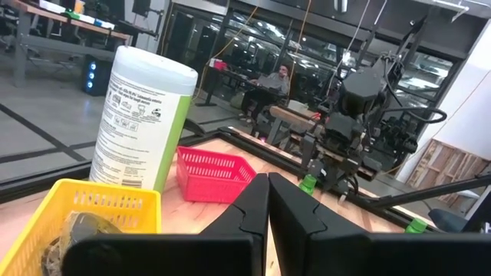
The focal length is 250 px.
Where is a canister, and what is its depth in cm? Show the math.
Location: (142, 119)
Endpoints: (103, 112), (181, 130)
Size in the image = √((181 - 103)² + (130 - 112)²) = 80 px
True size ≈ 10.1 cm
Depth = focal length × true size / size in the image = 250 × 10.1 / 80 = 31.6 cm
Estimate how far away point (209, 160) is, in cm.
52.2
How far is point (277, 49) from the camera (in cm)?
386.9
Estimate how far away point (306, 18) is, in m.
3.678
